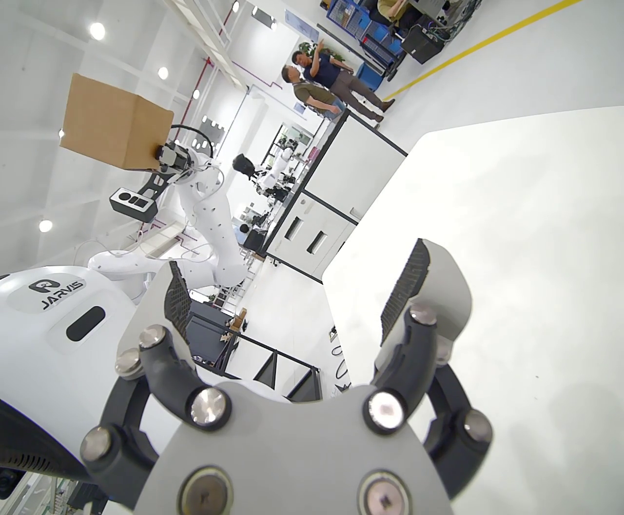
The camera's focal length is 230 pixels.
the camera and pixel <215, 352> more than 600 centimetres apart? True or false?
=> False
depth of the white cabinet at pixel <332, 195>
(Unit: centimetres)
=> About 106.0 centimetres from the camera.
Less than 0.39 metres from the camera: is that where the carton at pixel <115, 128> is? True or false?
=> True
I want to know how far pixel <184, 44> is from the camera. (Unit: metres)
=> About 4.205 metres from the camera.
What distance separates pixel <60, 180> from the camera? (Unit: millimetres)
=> I'd estimate 3360 millimetres.
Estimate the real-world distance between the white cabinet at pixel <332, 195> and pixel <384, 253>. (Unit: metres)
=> I'd say 0.528 metres.
